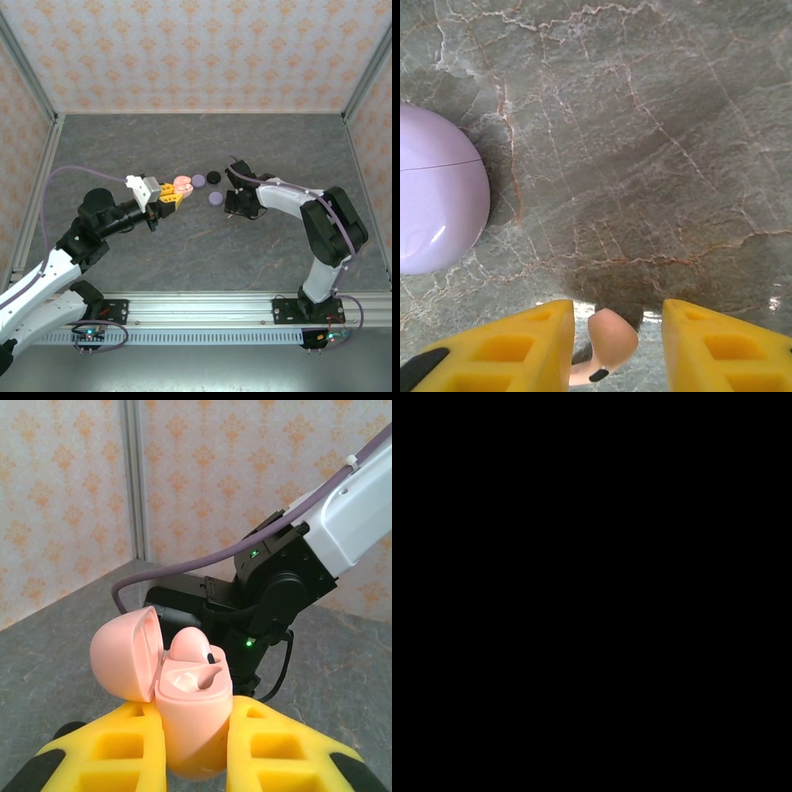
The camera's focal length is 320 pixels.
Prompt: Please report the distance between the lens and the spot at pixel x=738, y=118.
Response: 0.079m.

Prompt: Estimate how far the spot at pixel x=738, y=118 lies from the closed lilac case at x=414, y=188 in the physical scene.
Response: 0.086m.

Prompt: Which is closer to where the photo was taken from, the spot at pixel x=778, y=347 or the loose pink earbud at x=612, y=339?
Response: The spot at pixel x=778, y=347.

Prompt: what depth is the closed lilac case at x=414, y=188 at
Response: 0.086m.

